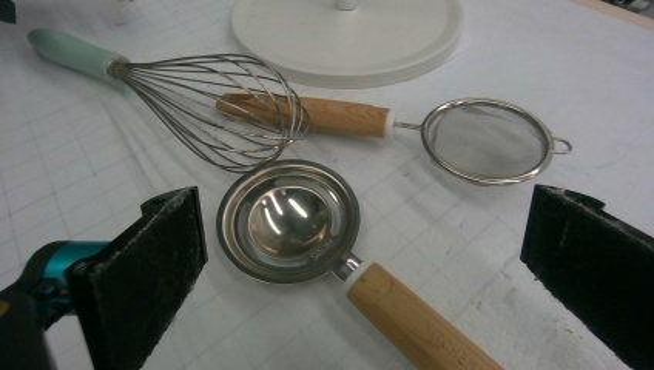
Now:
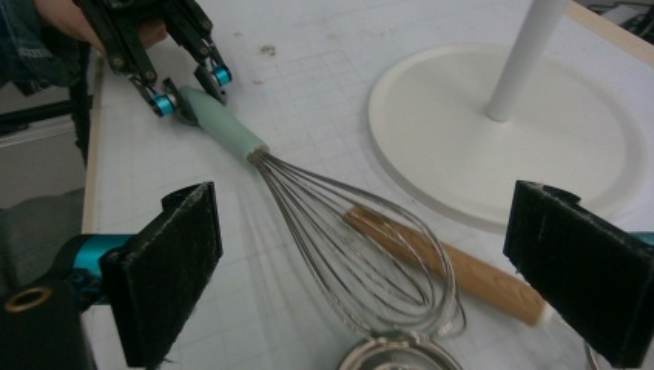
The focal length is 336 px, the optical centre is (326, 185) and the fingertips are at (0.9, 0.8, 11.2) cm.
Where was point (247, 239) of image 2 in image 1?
[122, 145]
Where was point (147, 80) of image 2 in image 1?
out of view
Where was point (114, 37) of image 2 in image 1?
out of view
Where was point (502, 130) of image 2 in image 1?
[351, 16]
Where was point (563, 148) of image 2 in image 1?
[401, 20]
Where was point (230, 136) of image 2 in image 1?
[84, 57]
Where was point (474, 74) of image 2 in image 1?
out of view
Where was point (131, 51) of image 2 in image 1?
out of view
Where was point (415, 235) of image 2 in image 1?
[280, 97]
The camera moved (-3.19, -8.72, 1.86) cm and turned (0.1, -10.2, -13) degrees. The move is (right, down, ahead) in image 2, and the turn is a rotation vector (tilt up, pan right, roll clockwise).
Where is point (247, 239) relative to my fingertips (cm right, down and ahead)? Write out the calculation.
Same point in image 1: (122, 145)
Lens distortion: small
With the camera's turn undone = (122, 145) rotated by (-0.1, 10.2, 13) degrees = (209, 114)
Disparity in y = 114 − 239 = -125 px
Pixels from centre = 114 − 185 = -71 px
Depth = (focal length × move down − pixels from centre × move ahead) ÷ disparity = (336 × (-8.72) − (-71) × 1.86) ÷ (-125) = (-2929.92 − (-132.06)) ÷ (-125) = -2797.86 ÷ (-125) = 22.4 cm
Right of the camera = (x − centre x) × depth ÷ focal length = (247 − 326) × 22.4 ÷ 336 = -5.3 cm
Down from the camera = (y − centre y) × depth ÷ focal length = (239 − 185) × 22.4 ÷ 336 = 3.6 cm
Offset = (right, down, depth) − fingertips = (-5.3, 3.6, 22.4) − (0.9, 0.8, 11.2) = (-6.2, 2.8, 11.2) cm
If I closed now, would that point be between the fingertips? no
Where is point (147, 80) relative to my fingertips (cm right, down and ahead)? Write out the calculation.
Same point in image 1: out of view, so can't triangulate
Depth ≈ 25.3 cm
Right of the camera = (x − centre x) × depth ÷ focal length = (147 − 326) × 25.3 ÷ 336 = -13.5 cm
Down from the camera = (y − centre y) × depth ÷ focal length = (80 − 185) × 25.3 ÷ 336 = -7.9 cm
Offset = (right, down, depth) − fingertips = (-13.5, -7.9, 25.3) − (0.9, 0.8, 11.2) = (-14.4, -8.7, 14.1) cm
If I closed now, would that point be between the fingertips? no
